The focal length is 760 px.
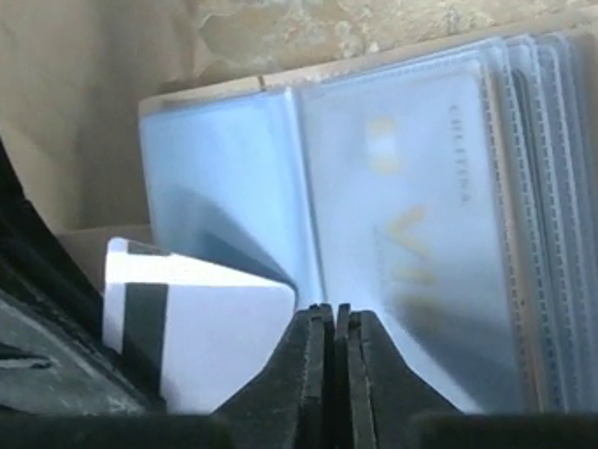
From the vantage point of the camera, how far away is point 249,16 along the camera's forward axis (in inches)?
7.91

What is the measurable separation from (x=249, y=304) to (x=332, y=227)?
38mm

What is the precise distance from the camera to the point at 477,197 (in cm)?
13.8

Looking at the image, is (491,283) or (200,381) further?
(200,381)

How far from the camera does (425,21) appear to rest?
15.9cm

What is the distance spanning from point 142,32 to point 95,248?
70mm

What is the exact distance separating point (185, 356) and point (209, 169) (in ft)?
0.17

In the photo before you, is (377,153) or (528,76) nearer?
(528,76)

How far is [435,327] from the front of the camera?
0.499 ft

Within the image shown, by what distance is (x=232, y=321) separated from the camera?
202 mm

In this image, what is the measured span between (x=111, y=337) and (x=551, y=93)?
13.7 cm

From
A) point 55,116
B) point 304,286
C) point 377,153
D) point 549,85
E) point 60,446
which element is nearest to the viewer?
point 60,446

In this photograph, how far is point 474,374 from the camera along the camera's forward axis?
5.79 inches

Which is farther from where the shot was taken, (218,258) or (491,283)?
(218,258)

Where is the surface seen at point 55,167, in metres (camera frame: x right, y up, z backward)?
(-0.094, 0.023, -0.301)

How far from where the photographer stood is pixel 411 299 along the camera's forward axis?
156 millimetres

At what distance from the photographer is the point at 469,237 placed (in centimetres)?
14.1

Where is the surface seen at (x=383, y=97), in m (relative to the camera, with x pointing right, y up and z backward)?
(0.017, 0.026, -0.152)

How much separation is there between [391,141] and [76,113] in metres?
0.17

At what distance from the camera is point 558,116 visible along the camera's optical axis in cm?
12.9

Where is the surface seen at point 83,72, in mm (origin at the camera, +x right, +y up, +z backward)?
(-77, 55, -274)

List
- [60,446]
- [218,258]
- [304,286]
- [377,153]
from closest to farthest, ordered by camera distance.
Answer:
1. [60,446]
2. [377,153]
3. [304,286]
4. [218,258]

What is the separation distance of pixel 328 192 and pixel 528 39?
6.1 cm
